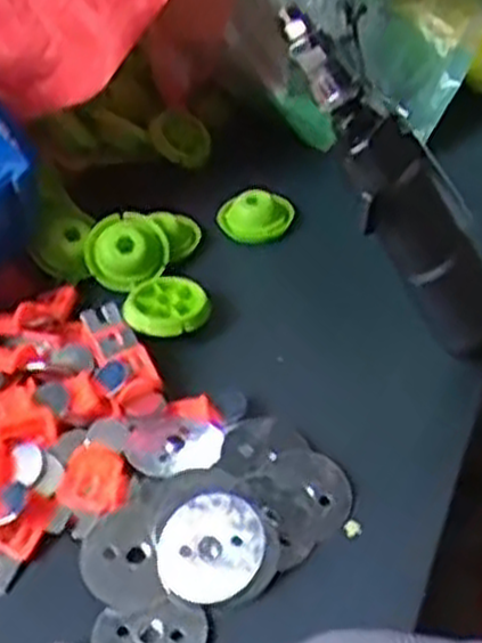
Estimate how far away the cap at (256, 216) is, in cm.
60.5
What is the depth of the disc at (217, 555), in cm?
40.2
